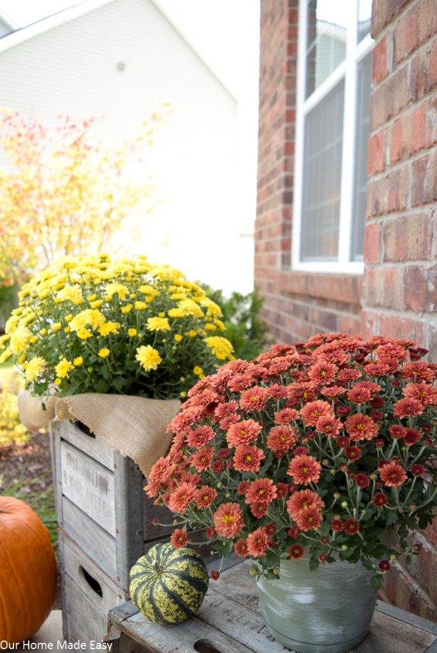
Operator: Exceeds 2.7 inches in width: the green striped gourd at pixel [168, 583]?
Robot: yes
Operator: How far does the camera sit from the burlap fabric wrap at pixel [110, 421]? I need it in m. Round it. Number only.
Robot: 1.63
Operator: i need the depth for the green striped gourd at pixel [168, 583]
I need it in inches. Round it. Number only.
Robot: 55
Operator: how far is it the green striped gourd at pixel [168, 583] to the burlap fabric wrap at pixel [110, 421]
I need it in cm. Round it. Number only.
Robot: 37
